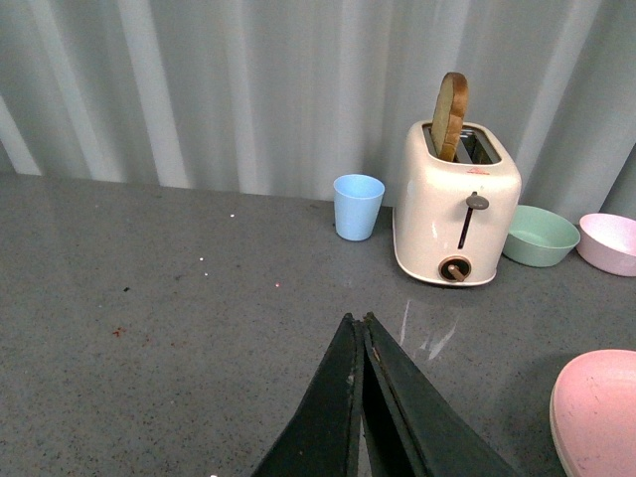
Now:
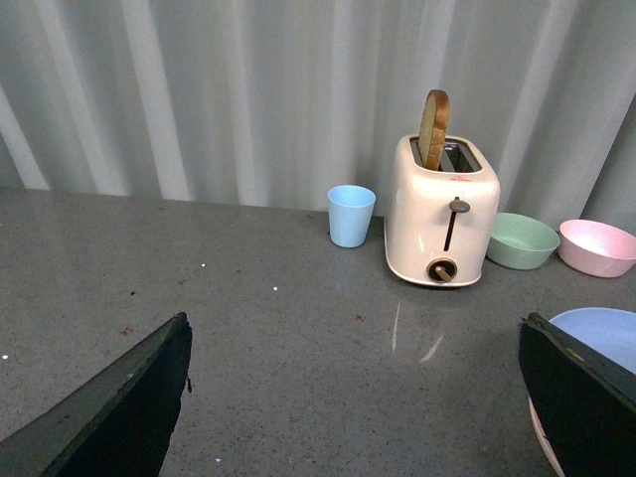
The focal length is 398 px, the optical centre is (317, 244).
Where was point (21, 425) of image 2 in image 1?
[3, 437]
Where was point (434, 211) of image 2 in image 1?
[449, 205]
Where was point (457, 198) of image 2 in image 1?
[475, 193]
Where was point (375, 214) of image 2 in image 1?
[383, 204]
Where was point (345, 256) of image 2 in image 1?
[351, 250]
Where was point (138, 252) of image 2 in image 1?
[133, 244]
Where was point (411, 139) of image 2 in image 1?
[424, 126]
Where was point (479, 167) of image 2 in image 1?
[498, 158]
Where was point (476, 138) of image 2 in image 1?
[493, 125]
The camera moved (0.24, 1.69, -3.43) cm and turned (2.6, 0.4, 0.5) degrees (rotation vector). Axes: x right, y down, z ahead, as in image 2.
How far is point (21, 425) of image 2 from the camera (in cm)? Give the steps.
Same point in image 1: (3, 437)
Lens distortion: small
Without the rotation = (3, 437) rotated by (-2.6, -0.4, -0.5) degrees = (-7, 464)
Parallax in y = 464 - 425 = 39 px
Pixels from centre = 464 - 244 = 220 px
Depth = (focal length * move down - pixels from centre * move ahead) / parallax = (398 * 1.69 - 220 * (-3.43)) / 39 = (672.62 - (-754.6)) / 39 = 1427.22 / 39 = 36.6 cm
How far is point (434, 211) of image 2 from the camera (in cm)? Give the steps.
Same point in image 1: (449, 205)
Lens distortion: small
Without the rotation = (449, 205) rotated by (-2.6, -0.4, -0.5) degrees = (445, 222)
Parallax in x = 445 - 434 = 11 px
Pixels from centre = 445 - 317 = 128 px
Depth = (focal length * move right - pixels from centre * move ahead) / parallax = (398 * 0.24 - 128 * (-3.43)) / 11 = (95.52 - (-439.04)) / 11 = 534.56 / 11 = 48.6 cm
